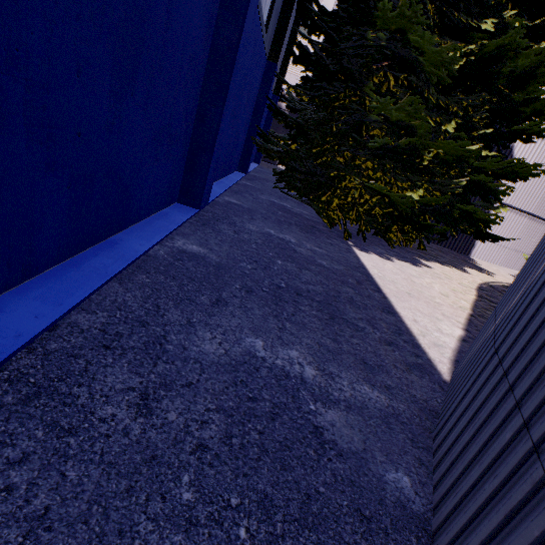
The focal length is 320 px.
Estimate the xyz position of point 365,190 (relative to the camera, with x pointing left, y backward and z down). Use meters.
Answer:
(-2.58, -8.90, -2.26)

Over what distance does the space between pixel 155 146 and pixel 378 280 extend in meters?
4.88

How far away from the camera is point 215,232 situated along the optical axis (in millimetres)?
6123

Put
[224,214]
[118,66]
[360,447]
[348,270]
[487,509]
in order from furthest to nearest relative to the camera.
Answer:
1. [224,214]
2. [348,270]
3. [118,66]
4. [360,447]
5. [487,509]

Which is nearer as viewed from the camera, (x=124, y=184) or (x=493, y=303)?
(x=124, y=184)

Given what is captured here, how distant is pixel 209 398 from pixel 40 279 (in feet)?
6.53

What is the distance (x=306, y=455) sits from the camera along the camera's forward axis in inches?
86.8

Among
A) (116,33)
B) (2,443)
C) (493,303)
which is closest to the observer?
(2,443)

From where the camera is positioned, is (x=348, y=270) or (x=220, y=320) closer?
(x=220, y=320)

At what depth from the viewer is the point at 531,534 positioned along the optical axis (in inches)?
48.5

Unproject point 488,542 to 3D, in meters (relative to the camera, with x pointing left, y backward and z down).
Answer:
(-0.99, -1.44, 1.24)

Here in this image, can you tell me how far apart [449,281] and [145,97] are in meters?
8.60

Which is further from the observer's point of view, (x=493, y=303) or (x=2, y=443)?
(x=493, y=303)

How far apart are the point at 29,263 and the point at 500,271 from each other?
17.0 m

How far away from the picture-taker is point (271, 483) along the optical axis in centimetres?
194

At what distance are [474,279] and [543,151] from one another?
8.52m

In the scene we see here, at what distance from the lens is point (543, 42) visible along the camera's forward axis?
9.55 metres

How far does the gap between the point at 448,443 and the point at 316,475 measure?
1.11 meters

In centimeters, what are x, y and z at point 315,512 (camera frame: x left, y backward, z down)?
(-25, -186, 141)

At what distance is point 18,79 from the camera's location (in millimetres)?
2181

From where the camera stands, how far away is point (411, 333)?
475cm

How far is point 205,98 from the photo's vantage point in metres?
6.29

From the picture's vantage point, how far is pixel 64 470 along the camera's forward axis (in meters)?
1.66
